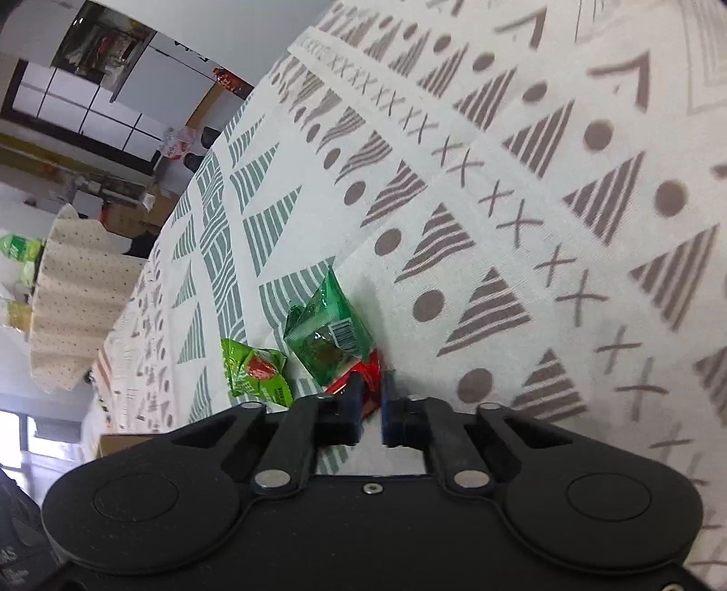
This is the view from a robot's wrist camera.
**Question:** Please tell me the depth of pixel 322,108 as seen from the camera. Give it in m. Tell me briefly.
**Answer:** The z-distance from the camera to pixel 322,108 is 0.253 m.

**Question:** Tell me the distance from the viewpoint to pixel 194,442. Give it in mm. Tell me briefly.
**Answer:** The distance between the lens and pixel 194,442 is 71 mm.

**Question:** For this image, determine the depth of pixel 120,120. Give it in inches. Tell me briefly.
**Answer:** The distance from the camera to pixel 120,120 is 78.5 in.

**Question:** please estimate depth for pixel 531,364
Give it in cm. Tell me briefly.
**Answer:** Pixel 531,364 appears at a camera distance of 12.3 cm.

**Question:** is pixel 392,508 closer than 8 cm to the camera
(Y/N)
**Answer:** Y

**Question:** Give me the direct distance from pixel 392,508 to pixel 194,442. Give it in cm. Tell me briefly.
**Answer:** In the real scene, pixel 392,508 and pixel 194,442 are separated by 5.2 cm, point to point.

